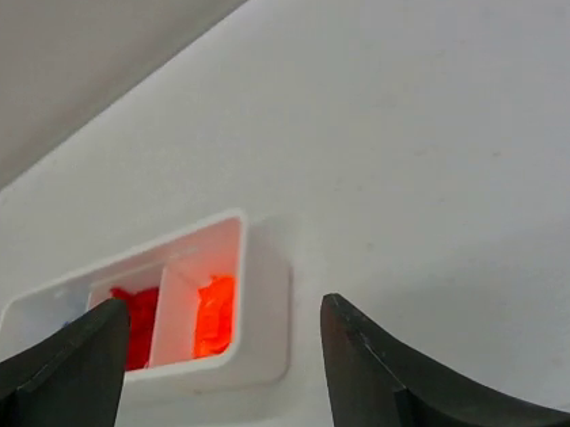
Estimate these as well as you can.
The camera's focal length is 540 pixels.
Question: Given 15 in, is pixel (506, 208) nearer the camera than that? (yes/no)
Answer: yes

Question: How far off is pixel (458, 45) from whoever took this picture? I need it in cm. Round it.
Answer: 36 cm

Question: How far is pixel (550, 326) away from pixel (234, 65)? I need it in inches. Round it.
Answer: 15 in

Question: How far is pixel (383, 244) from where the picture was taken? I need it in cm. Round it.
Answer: 33 cm

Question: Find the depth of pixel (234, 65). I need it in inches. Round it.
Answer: 21 in

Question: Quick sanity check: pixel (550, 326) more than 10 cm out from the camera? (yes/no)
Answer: yes

